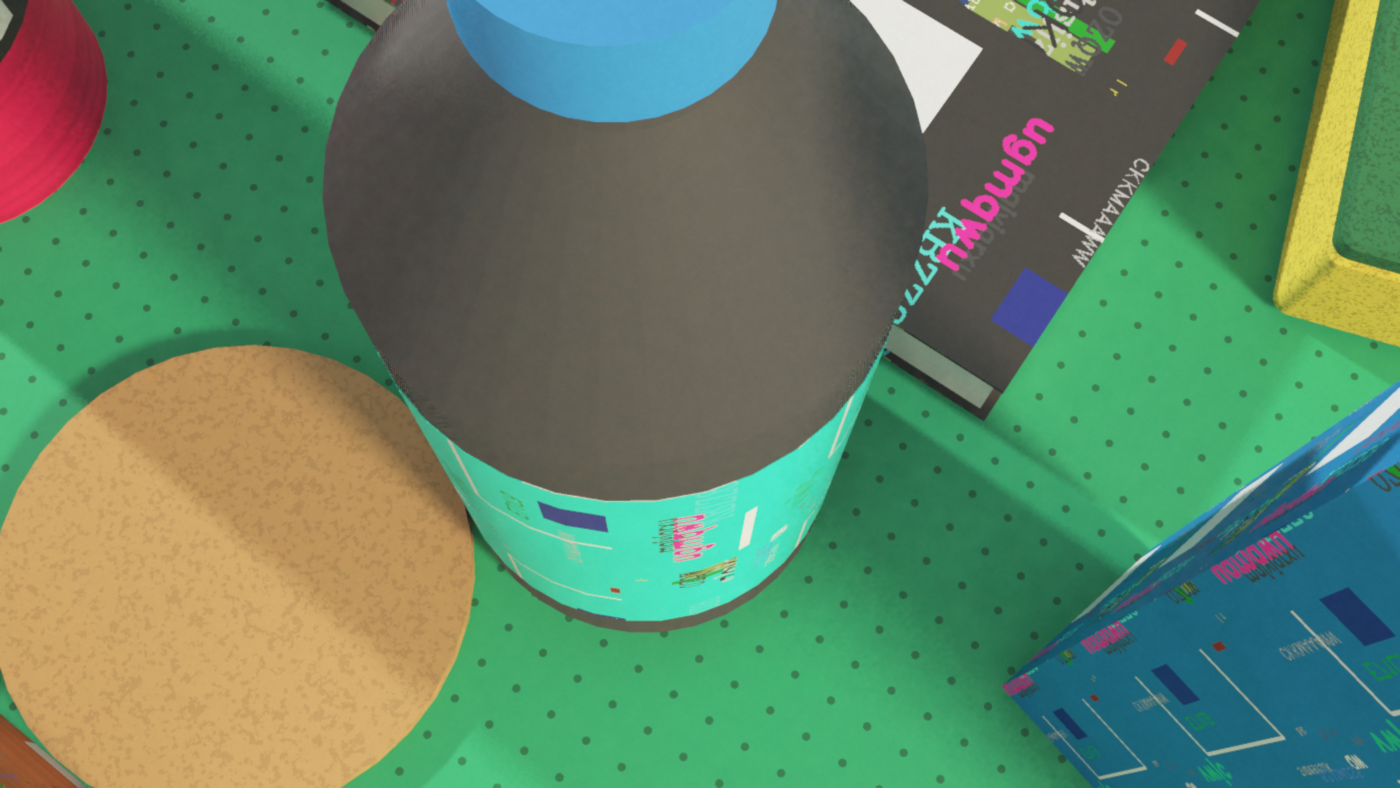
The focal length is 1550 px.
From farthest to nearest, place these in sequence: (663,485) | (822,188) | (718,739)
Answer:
(718,739)
(663,485)
(822,188)

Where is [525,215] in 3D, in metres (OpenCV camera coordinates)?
(-0.017, -0.017, 0.149)

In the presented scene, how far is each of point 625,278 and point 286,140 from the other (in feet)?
0.61

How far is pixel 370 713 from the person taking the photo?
27.9cm

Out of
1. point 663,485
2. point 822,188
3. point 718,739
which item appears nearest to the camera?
point 822,188

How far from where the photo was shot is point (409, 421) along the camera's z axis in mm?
295

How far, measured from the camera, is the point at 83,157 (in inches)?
12.36

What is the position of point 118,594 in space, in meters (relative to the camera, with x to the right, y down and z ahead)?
(-0.107, 0.037, 0.284)

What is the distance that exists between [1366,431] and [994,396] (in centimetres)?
13.2

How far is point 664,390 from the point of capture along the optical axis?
162mm

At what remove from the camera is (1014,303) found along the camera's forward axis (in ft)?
0.94

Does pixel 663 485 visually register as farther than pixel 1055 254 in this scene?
No

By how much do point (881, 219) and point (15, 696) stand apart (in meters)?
0.20

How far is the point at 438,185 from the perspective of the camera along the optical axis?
0.15 metres

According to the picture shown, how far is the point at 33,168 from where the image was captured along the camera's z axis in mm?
302

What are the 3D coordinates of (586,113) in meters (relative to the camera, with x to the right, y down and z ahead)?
(-0.010, -0.024, 0.133)

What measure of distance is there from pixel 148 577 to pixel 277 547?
0.078ft

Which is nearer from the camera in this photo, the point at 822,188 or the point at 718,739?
the point at 822,188

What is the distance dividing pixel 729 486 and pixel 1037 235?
4.99 inches

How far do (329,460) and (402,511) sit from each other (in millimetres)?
17

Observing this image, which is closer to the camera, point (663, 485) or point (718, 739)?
point (663, 485)

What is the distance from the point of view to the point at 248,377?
297 millimetres

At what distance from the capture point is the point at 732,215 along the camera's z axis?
0.15 meters
